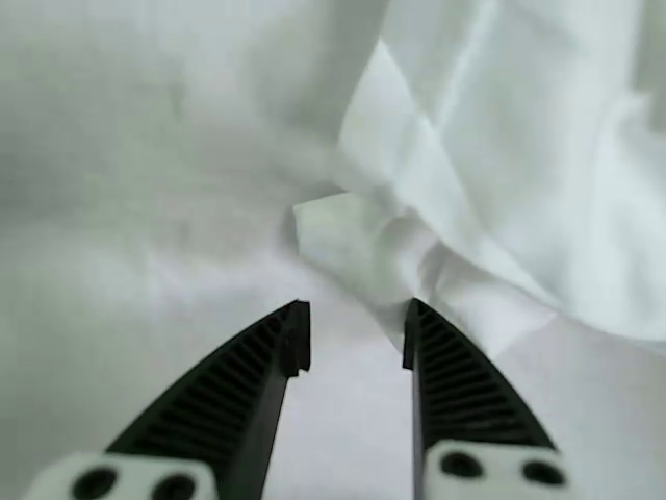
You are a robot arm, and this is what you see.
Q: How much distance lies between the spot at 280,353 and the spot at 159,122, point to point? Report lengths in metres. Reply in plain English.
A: Going straight from the spot at 280,353 to the spot at 159,122 covers 0.06 metres.
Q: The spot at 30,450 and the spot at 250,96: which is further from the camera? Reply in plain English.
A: In this photo, of the spot at 30,450 and the spot at 250,96, the more distant one is the spot at 30,450.
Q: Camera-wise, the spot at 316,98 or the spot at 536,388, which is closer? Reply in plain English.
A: Between the spot at 316,98 and the spot at 536,388, the one more in the foreground is the spot at 316,98.
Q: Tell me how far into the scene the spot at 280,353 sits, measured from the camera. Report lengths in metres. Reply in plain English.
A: The spot at 280,353 has a depth from the camera of 0.11 metres.
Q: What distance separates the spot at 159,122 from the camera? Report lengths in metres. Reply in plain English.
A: Judging by eye, the spot at 159,122 is 0.11 metres from the camera.
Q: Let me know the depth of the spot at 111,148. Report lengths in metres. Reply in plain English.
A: The camera sees the spot at 111,148 at a depth of 0.12 metres.
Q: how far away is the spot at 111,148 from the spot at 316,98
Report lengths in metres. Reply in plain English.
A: The 3D distance between the spot at 316,98 and the spot at 111,148 comes to 0.05 metres.
